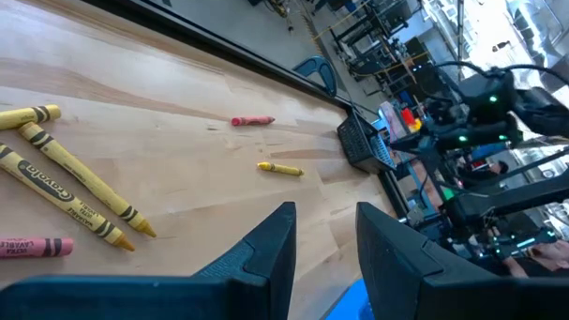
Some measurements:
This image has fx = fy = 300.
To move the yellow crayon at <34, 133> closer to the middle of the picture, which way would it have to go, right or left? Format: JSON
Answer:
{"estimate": "right"}
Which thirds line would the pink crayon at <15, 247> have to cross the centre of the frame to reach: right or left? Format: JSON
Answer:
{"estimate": "right"}
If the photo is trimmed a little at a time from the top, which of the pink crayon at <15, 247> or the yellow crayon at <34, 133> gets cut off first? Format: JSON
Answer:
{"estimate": "the yellow crayon"}
